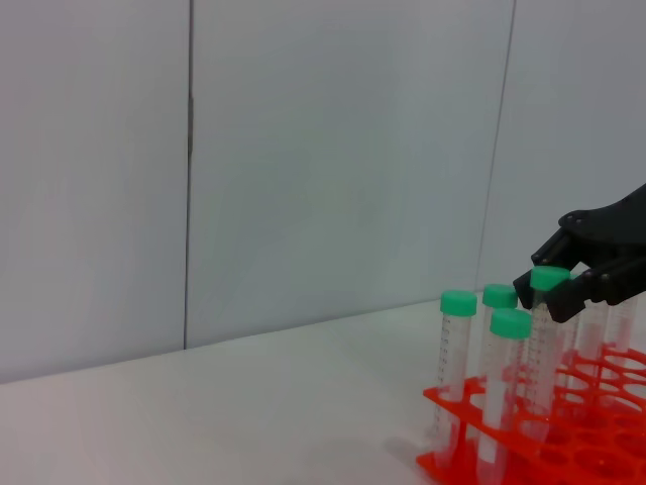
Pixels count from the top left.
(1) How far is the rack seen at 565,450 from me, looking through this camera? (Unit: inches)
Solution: 13.0 in
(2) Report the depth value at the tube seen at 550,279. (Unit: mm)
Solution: 346 mm
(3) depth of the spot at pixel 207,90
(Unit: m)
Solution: 0.512 m
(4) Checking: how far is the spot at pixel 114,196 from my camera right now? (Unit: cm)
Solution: 49.0 cm
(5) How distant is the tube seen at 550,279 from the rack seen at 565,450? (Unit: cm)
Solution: 9.1 cm
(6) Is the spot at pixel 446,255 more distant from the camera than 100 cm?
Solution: No
